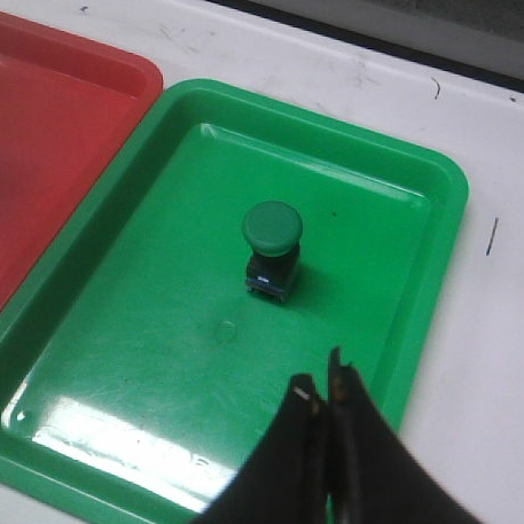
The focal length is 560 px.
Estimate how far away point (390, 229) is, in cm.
44.4
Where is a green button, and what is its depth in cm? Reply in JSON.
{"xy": [271, 224], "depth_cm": 35.0}
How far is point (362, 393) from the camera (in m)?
0.100
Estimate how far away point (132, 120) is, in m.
0.444
